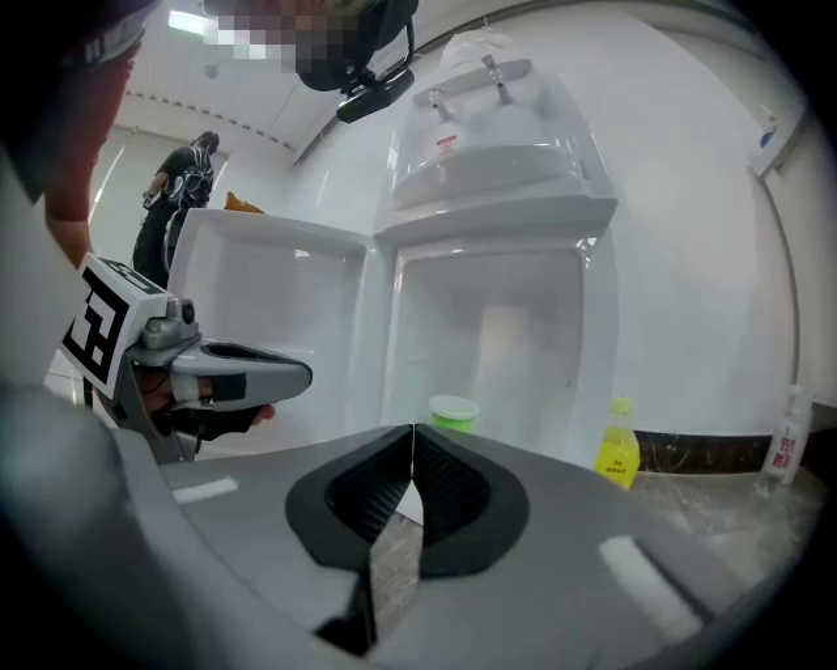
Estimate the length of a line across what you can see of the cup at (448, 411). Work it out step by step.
True size ~ 6.1 cm
Opposite edges: (429, 408), (475, 417)
Size in the image = sqrt((475 - 429)**2 + (417 - 408)**2) = 47 px
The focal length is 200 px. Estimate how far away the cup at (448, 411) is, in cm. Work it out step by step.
Distance = focal length * true size / size in the image = 200 * 6.1 / 47 = 26.0 cm
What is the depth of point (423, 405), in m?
0.326
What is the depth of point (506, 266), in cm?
29.5
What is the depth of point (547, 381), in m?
0.283
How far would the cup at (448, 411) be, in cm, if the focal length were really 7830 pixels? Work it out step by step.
Distance = focal length * true size / size in the image = 7830 * 6.1 / 47 = 1016.2 cm
